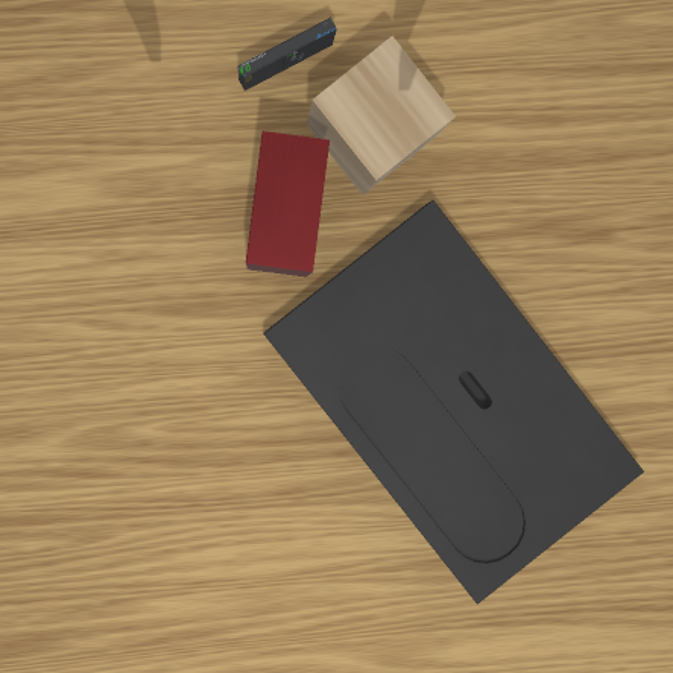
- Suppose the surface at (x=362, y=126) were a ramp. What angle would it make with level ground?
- around 0 degrees
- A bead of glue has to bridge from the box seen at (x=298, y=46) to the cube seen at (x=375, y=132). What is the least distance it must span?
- around 2.3 cm
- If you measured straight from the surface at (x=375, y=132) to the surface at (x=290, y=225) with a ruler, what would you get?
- around 5.9 cm
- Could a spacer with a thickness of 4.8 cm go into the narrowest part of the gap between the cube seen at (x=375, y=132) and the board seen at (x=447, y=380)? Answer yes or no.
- no
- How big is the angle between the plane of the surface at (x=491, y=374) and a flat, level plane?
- around 0 degrees
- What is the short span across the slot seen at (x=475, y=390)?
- around 0.8 cm
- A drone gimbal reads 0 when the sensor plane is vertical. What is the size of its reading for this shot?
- around 84 degrees
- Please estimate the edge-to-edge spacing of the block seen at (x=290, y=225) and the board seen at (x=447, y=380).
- around 0.9 cm
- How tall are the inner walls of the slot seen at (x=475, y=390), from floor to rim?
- around 1.2 cm
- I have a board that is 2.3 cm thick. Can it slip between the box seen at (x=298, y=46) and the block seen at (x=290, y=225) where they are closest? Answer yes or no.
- yes
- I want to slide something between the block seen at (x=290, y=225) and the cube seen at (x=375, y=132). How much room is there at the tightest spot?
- around 0.6 cm
